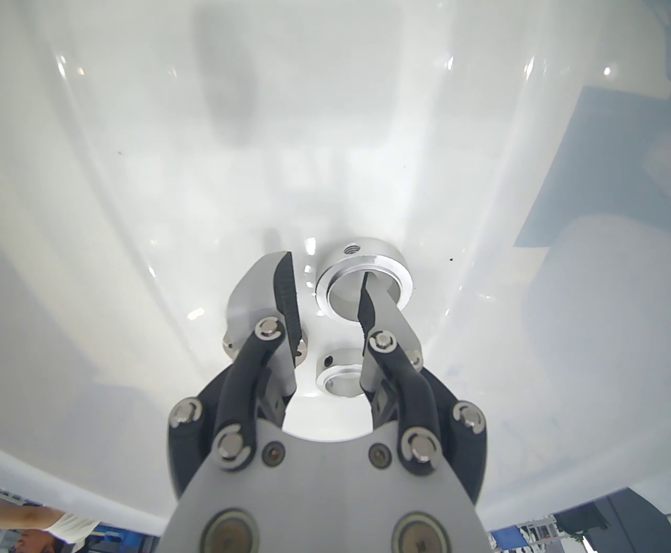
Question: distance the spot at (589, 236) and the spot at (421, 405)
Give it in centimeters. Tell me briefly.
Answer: Close to 13.4 cm.

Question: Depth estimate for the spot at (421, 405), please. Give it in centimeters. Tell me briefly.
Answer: Roughly 6.9 cm.

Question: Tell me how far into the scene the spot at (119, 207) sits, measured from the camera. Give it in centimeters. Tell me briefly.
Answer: About 11.5 cm.

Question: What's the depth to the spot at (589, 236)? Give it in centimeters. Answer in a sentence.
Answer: It's roughly 12.0 cm from the lens.

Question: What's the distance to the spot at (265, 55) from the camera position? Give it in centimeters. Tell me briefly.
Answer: 8.0 cm from the camera.

